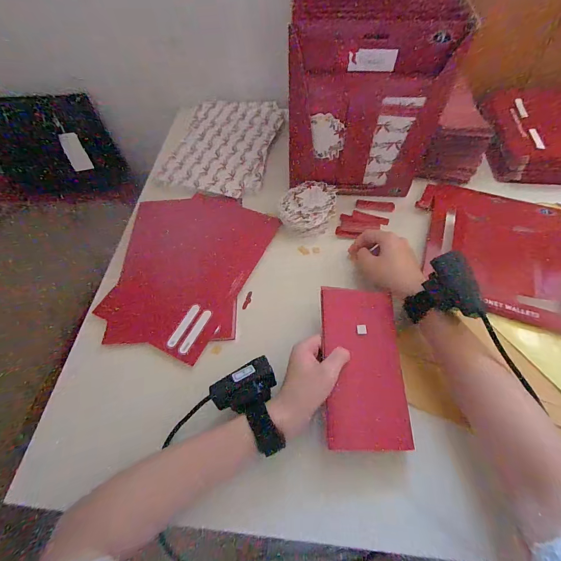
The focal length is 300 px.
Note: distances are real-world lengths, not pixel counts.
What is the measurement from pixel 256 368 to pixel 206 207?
0.298 metres

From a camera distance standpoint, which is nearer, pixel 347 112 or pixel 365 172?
pixel 347 112

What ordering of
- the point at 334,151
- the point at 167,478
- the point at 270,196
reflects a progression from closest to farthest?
1. the point at 167,478
2. the point at 334,151
3. the point at 270,196

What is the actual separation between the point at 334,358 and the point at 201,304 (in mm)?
198

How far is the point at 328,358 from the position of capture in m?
0.344

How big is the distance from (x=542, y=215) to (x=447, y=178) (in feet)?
0.493

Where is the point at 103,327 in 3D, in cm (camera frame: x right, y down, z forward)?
(-24.1, 6.4, 41.3)

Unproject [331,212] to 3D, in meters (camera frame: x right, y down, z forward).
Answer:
(0.080, -0.105, 0.474)

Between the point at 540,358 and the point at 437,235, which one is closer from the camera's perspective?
the point at 540,358

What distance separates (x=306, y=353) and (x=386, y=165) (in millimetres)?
318

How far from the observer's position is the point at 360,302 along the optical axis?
1.225ft

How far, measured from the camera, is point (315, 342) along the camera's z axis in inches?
13.70

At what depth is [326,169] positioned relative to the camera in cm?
48.2

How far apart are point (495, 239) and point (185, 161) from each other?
0.535 m

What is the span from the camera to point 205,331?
408 millimetres

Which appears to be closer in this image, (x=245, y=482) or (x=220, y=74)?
(x=245, y=482)

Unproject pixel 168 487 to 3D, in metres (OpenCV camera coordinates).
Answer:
(-0.113, 0.208, 0.305)

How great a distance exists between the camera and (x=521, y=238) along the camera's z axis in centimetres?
44.3

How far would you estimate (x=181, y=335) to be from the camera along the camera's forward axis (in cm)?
40.2

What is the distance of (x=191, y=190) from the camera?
52.3 centimetres

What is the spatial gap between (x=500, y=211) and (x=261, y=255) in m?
0.387

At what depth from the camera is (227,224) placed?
49.3 cm

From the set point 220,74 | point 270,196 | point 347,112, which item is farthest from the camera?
point 220,74
